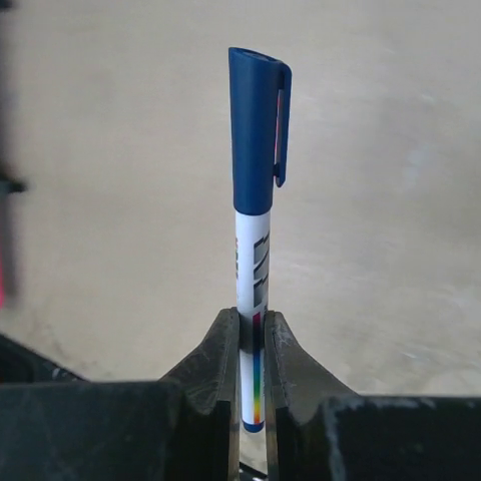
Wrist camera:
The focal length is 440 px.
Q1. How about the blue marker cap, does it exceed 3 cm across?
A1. No

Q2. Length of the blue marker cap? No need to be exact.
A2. 4 cm

